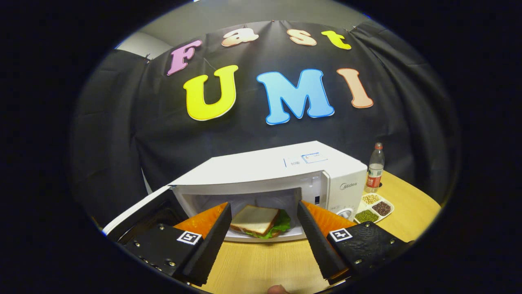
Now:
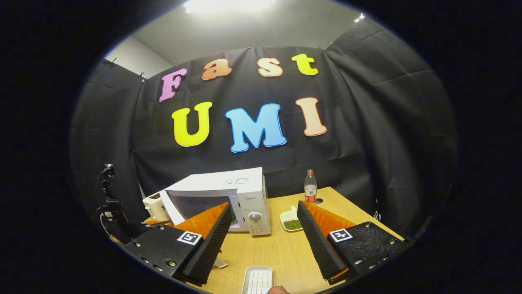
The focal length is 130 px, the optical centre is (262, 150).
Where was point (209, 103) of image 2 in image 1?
[235, 67]
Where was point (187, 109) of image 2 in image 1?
[205, 76]
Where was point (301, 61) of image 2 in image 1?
[332, 36]
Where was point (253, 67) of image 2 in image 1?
[283, 36]
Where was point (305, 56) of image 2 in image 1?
[334, 33]
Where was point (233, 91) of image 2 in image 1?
[263, 55]
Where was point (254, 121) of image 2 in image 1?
[295, 86]
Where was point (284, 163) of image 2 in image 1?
[334, 140]
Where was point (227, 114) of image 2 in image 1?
[259, 78]
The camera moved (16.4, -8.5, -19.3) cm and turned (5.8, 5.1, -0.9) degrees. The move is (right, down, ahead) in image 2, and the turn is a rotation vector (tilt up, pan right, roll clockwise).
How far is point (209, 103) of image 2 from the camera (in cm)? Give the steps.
Match in image 1: (235, 67)
Lens distortion: too large to triangulate
Depth ≈ 79.6 cm
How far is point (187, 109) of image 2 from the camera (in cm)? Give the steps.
Match in image 1: (205, 76)
Lens distortion: too large to triangulate
Depth ≈ 78.5 cm
